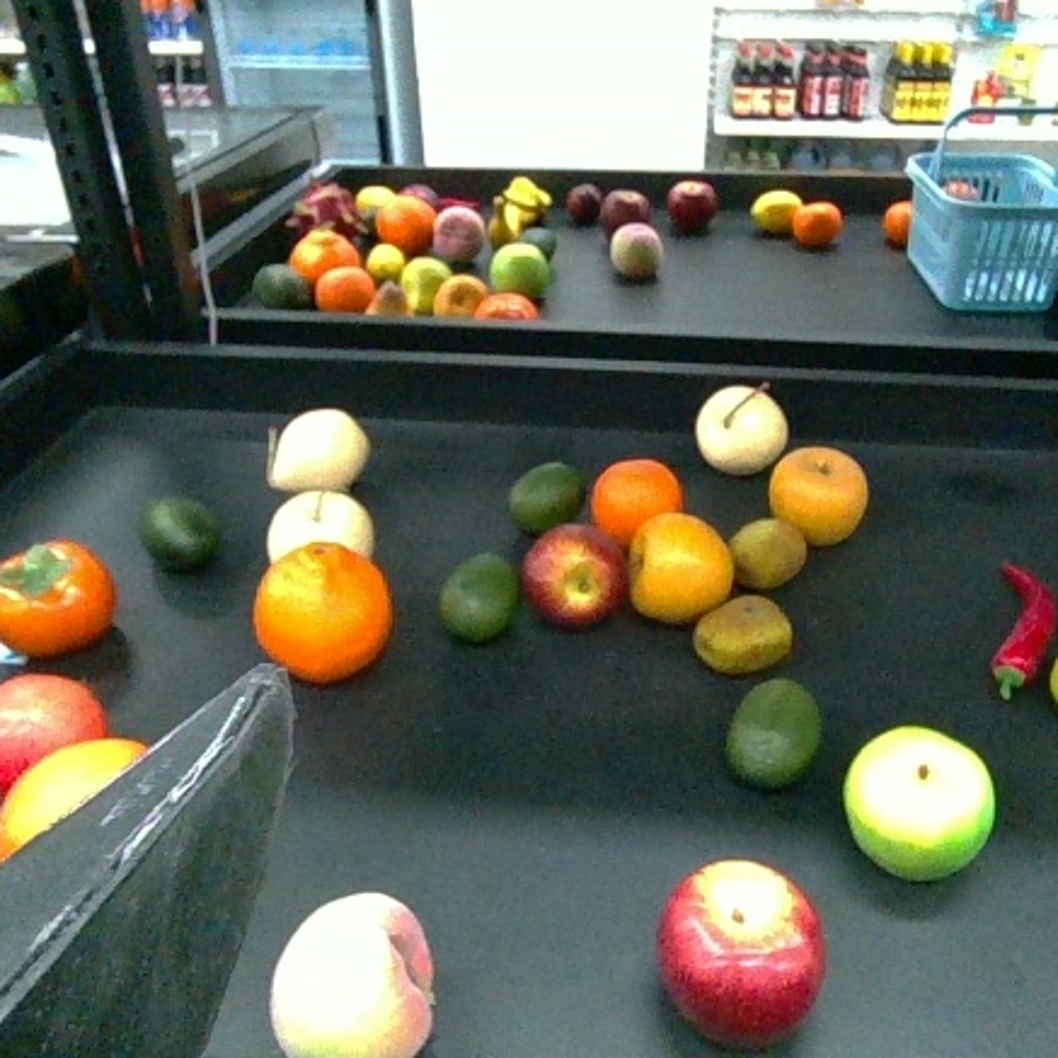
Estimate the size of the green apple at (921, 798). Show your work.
Actual size: about 8.7 cm
Endpoints: (865, 855), (971, 749)
Size in the image = sqrt((971 - 865)^2 + (855 - 749)^2) = 150 px
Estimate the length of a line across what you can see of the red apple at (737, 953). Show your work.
Actual size: about 7.8 cm
Endpoints: (659, 953), (824, 953)
Size in the image = 824 - 659 = 165 px
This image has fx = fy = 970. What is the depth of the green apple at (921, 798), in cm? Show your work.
Depth = focal length * actual size / size in the image = 970 * 8.7 / 150 = 56.3 cm
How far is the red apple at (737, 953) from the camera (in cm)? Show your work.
Depth = focal length * actual size / size in the image = 970 * 7.8 / 165 = 45.9 cm
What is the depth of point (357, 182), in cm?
198.0
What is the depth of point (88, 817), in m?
0.073
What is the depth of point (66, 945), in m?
0.067
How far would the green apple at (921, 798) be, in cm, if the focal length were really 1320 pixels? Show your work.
Depth = focal length * actual size / size in the image = 1320 * 8.7 / 150 = 76.6 cm
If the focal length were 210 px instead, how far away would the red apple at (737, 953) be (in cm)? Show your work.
Depth = focal length * actual size / size in the image = 210 * 7.8 / 165 = 9.9 cm
